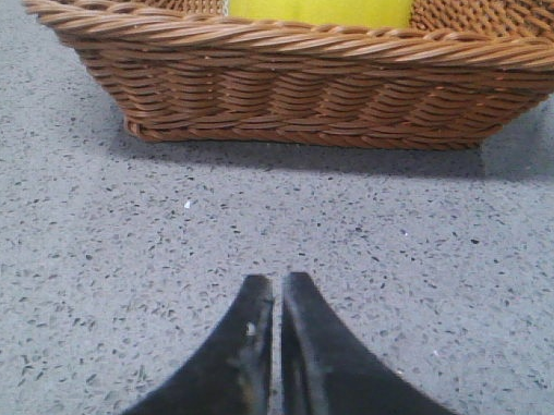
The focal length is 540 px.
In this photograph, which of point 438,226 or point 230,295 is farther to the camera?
point 438,226

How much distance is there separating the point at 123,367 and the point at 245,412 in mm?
105

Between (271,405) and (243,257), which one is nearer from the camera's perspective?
(271,405)

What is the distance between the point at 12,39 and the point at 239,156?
0.194m

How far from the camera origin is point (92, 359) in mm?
158

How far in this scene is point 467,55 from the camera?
196 mm

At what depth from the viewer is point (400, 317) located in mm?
179

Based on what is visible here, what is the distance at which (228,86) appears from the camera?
0.722 ft

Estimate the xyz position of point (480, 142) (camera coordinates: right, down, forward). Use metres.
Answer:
(0.098, -0.032, 0.258)

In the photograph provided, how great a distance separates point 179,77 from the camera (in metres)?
0.215

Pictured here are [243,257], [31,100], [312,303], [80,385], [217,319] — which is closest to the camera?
[312,303]

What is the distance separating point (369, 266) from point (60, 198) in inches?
4.86

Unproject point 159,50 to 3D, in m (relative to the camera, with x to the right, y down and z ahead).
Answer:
(-0.044, -0.059, 0.201)

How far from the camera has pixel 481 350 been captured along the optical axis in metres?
0.171

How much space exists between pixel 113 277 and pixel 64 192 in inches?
2.19

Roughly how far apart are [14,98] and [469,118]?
0.225 m

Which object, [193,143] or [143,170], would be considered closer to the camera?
[143,170]

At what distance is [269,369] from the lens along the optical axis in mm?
74

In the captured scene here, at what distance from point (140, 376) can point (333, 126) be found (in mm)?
138

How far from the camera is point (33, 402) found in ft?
0.480

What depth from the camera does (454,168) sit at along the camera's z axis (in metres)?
0.255

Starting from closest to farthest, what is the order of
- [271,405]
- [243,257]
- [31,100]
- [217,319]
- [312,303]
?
[271,405]
[312,303]
[217,319]
[243,257]
[31,100]

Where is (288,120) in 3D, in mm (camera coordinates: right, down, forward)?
(5, -39, 240)
